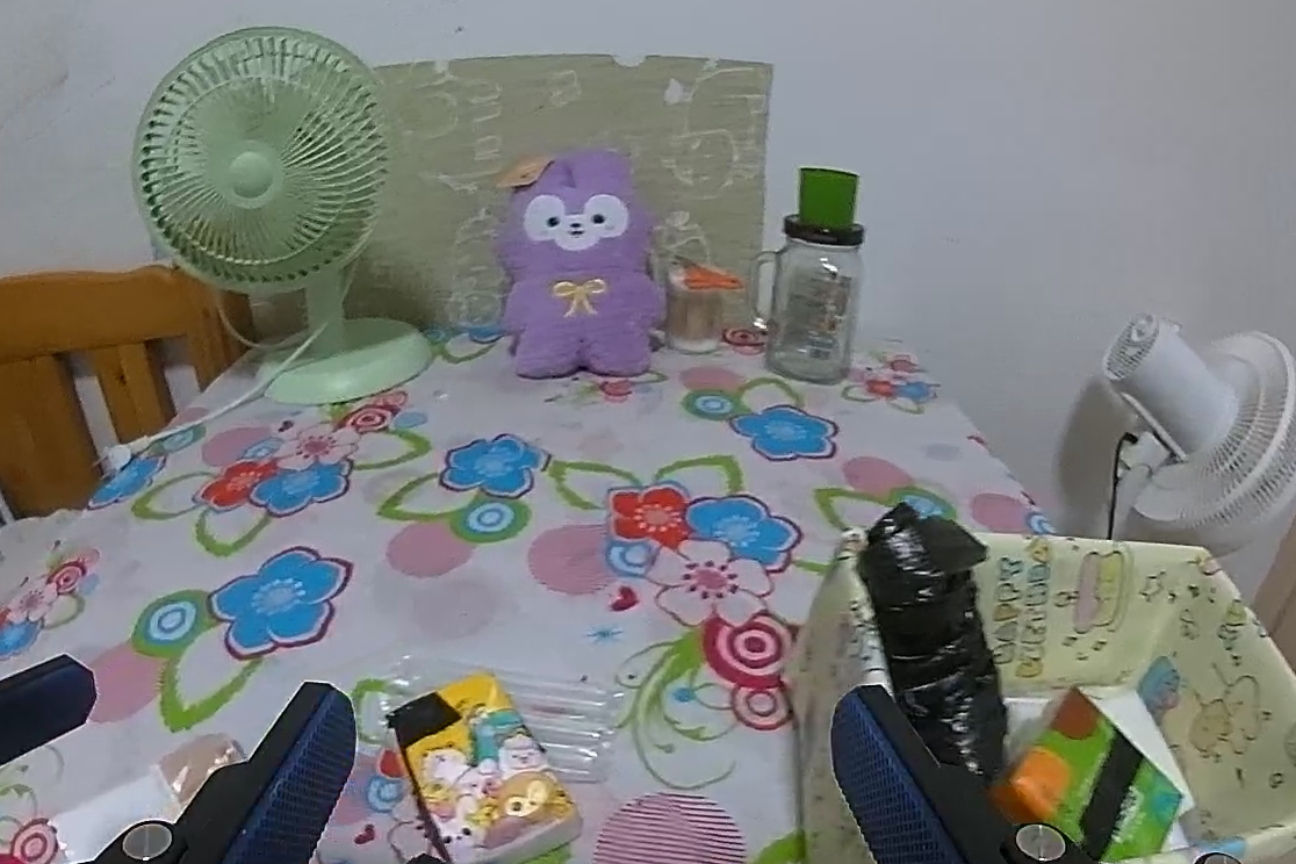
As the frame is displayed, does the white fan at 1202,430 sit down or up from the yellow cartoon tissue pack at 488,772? up
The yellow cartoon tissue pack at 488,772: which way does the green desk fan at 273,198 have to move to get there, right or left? right
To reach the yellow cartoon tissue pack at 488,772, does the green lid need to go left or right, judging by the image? left
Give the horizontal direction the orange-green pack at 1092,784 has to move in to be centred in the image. left
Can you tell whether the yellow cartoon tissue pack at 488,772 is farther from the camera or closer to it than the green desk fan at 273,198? closer
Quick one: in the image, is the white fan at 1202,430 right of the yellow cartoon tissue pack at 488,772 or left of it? right
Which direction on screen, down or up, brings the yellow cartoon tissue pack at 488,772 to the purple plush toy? up
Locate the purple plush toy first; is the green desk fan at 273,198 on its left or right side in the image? left
